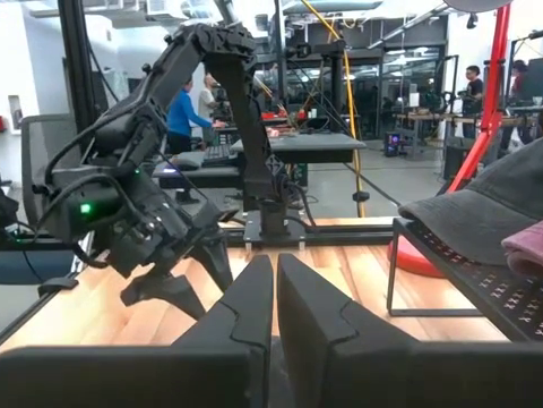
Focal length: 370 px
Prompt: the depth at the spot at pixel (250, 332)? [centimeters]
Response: 6.1 centimeters

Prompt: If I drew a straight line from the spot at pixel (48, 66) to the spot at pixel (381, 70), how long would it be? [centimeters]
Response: 434.1 centimeters

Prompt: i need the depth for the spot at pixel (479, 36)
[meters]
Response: 4.734 meters

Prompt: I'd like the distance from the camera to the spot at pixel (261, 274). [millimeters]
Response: 89 millimeters

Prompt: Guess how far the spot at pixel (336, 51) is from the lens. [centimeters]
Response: 173.3 centimeters

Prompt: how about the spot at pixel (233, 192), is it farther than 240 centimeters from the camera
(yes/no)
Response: no

